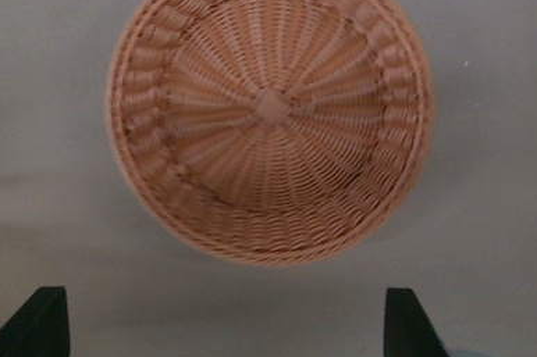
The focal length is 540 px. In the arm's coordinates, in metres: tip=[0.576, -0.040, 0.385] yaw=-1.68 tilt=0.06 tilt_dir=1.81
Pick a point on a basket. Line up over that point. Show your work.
Basket: pixel (270, 103)
Going straight down, the gripper lands at: (277, 107)
Error right in the picture ~ -0.007 m
Error up in the picture ~ 0.003 m
Picture right, in the arm's axes = (cos(yaw), sin(yaw)) = (cos(-1.68), sin(-1.68)) = (-0.109, -0.994)
Picture up, in the arm's axes = (-sin(yaw), cos(yaw)) = (0.994, -0.109)
Move = error right * picture right + error up * picture up = -0.007 * (-0.109, -0.994) + 0.003 * (0.994, -0.109) = (0.004, 0.007) m
Goal = tip + move = (0.576, -0.040) + (0.004, 0.007) = (0.580, -0.033) m
Distance to move = sqrt(0.004**2 + 0.007**2) = 0.008 m
Lined up before moving (within 0.02 m)? 0.008 < 0.02, so yes
